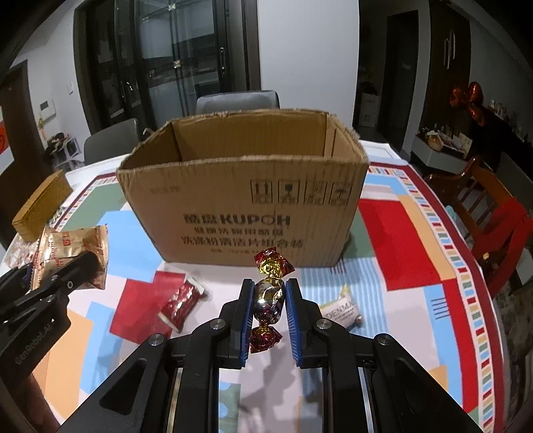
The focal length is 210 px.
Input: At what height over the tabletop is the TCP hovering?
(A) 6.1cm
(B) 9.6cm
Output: (B)
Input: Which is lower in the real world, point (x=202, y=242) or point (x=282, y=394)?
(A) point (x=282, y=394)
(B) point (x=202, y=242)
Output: (A)
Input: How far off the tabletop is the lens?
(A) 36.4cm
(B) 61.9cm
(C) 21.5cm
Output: (C)
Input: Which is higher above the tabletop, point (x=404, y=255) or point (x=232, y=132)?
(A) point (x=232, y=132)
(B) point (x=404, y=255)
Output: (A)
